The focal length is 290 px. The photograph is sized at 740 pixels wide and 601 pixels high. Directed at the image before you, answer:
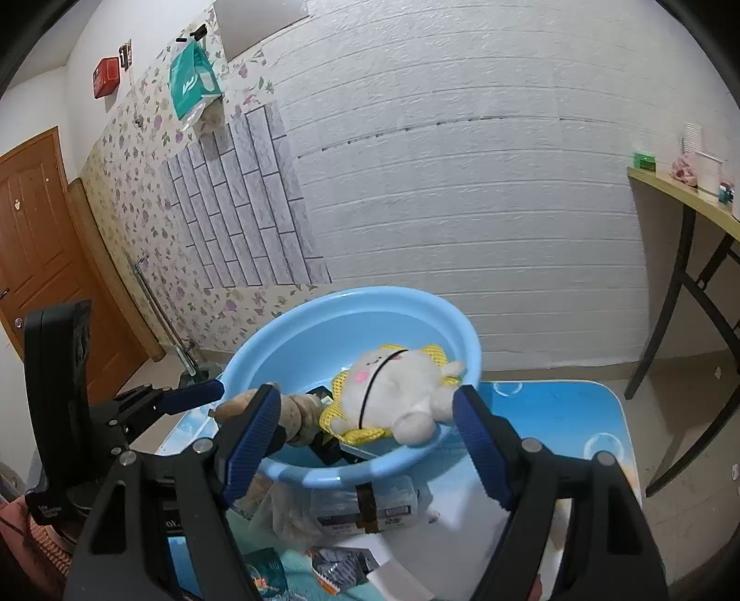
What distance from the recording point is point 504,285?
717 mm

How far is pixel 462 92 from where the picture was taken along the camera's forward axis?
469 millimetres

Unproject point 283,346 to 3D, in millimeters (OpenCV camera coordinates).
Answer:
(-103, 43, 340)

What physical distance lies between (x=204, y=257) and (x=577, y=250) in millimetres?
1299

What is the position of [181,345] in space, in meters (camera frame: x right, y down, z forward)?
(-0.955, 0.171, 1.233)

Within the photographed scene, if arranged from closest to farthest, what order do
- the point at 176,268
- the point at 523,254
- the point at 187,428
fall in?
1. the point at 187,428
2. the point at 523,254
3. the point at 176,268

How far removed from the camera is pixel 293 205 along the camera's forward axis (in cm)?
77.3

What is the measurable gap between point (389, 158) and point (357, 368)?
584 mm

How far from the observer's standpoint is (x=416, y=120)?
54.4 centimetres

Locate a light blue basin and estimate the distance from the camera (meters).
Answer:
(296, 333), 0.352 meters

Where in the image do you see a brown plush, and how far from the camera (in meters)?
(296,411), 0.217 meters

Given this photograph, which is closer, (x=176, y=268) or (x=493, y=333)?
(x=493, y=333)

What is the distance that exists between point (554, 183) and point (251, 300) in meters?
1.093

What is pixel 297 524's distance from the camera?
0.523 ft

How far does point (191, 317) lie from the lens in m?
1.307

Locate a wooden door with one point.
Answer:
[37, 259]

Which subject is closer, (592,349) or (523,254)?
(523,254)

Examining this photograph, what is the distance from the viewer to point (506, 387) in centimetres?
29.1

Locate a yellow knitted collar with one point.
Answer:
[367,437]

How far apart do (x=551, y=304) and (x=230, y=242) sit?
3.535 feet

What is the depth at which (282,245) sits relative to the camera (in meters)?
0.869
